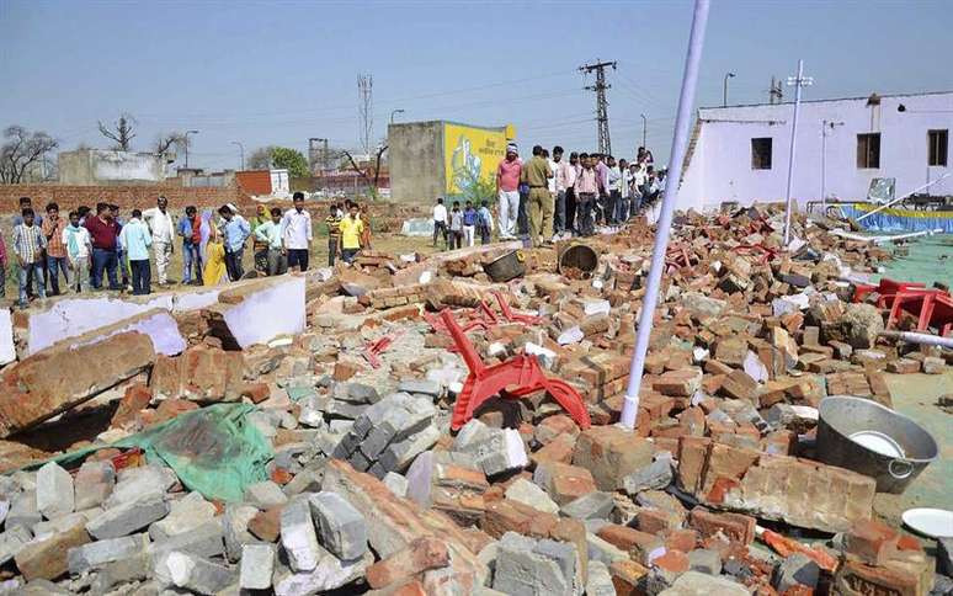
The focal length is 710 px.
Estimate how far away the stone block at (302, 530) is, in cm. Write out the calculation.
Opposite edges: (291, 499), (308, 572)
Actual size ≈ 30.8 cm
Size in pixels = √((308 - 291)² + (572 - 499)²) = 75 px
Depth = focal length × actual size / size in pixels = 710 × 30.8 / 75 = 291.6 cm
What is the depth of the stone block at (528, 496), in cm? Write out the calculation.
Opposite edges: (506, 487), (559, 508)
Actual size ≈ 31.5 cm
Size in pixels = √((559 - 506)² + (508 - 487)²) = 57 px
Depth = focal length × actual size / size in pixels = 710 × 31.5 / 57 = 392.4 cm
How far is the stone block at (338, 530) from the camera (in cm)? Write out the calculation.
Opposite edges: (338, 493), (338, 558)
Actual size ≈ 27.0 cm
Size in pixels = 558 - 493 = 65 px
Depth = focal length × actual size / size in pixels = 710 × 27.0 / 65 = 294.9 cm
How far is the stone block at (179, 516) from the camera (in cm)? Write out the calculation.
Opposite edges: (150, 537), (215, 506)
Actual size ≈ 39.4 cm
Size in pixels = √((215 - 150)² + (537 - 506)²) = 72 px
Depth = focal length × actual size / size in pixels = 710 × 39.4 / 72 = 388.5 cm
